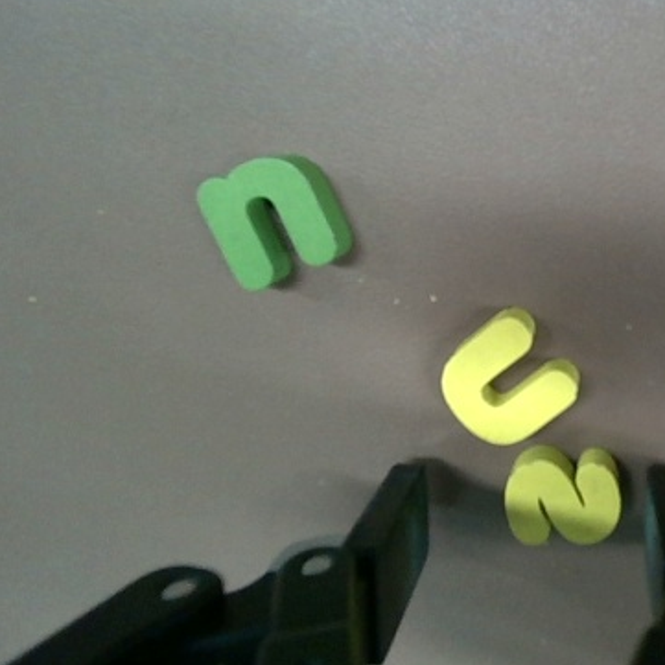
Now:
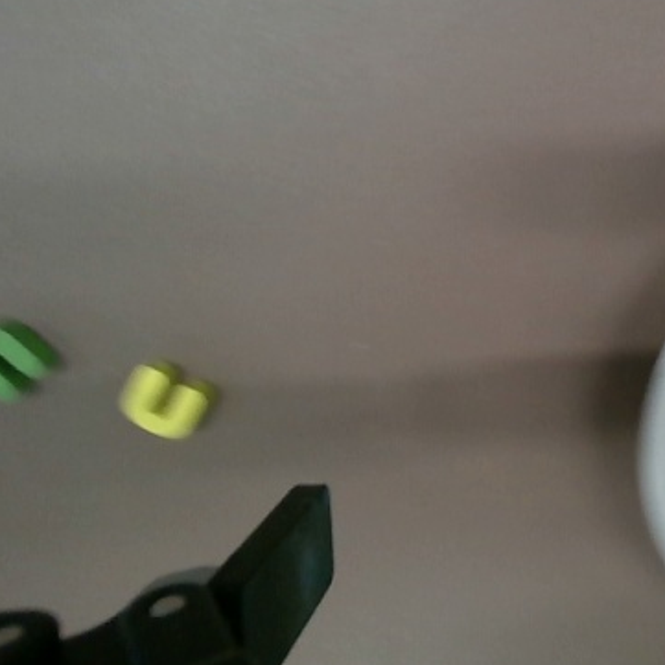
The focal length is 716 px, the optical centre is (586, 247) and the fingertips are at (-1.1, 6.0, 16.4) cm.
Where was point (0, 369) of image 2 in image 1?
[264, 231]
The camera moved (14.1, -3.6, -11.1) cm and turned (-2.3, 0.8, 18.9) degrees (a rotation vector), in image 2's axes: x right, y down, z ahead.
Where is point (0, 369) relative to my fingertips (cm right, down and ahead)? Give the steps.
Match in image 1: (264, 231)
Lens distortion: small
Corrected for the turn = (264, 231) rotated by (2.3, -0.8, -18.9) degrees = (260, 310)
Parallax in x = 260 − 0 = 260 px
Pixels from centre = 260 − 586 = -326 px
Depth = (focal length × move right − pixels from centre × move ahead) / parallax = (716 × 14.1 − (-326) × (-11.1)) / 260 = (10095.6 − 3618.6) / 260 = 6477 / 260 = 24.9 cm
Right of the camera ≈ -20.7 cm
Down from the camera ≈ 4.3 cm
From the fingertips = (right, down, depth) − fingertips = (-20.7, 4.3, 24.9) − (-1.1, 6.0, 16.4) = (-19.6, -1.7, 8.5) cm
If I closed now, would that point be between the fingertips? no
